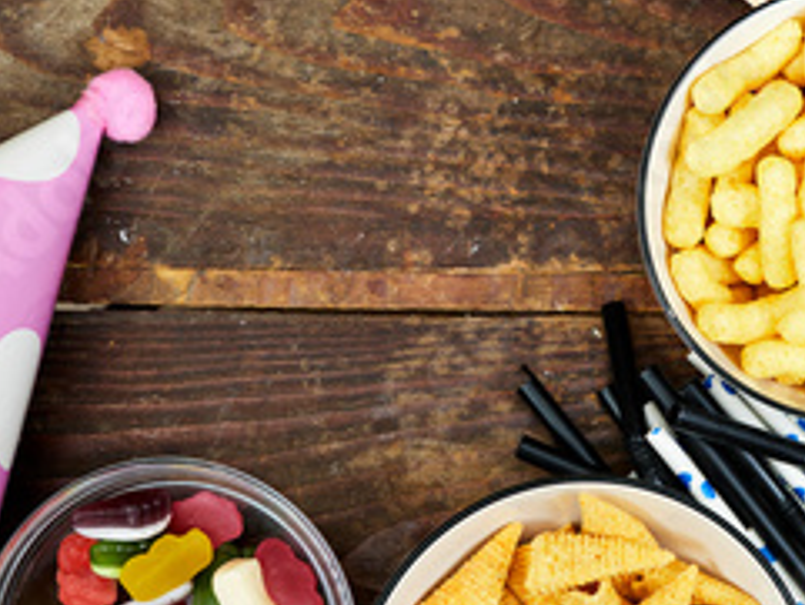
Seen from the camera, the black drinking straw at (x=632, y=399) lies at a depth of 22.8 inches.
